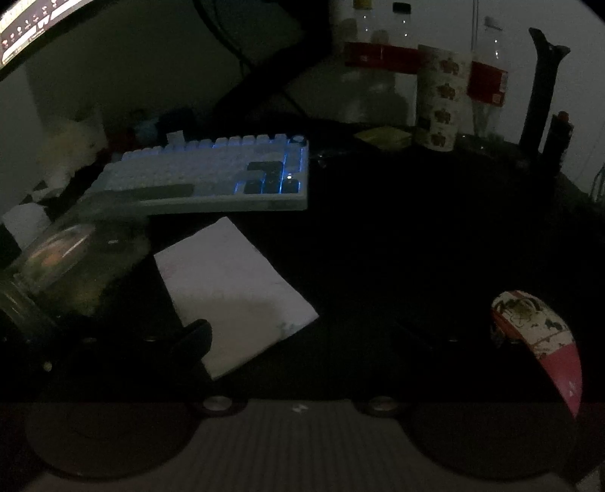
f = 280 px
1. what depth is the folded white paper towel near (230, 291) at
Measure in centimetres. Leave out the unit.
21.6
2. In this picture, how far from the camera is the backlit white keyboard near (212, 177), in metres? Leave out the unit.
0.299
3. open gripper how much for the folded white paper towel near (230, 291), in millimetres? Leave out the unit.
86
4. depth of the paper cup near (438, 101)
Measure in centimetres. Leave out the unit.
31.2
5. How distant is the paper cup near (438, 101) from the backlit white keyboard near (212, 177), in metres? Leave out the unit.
0.314
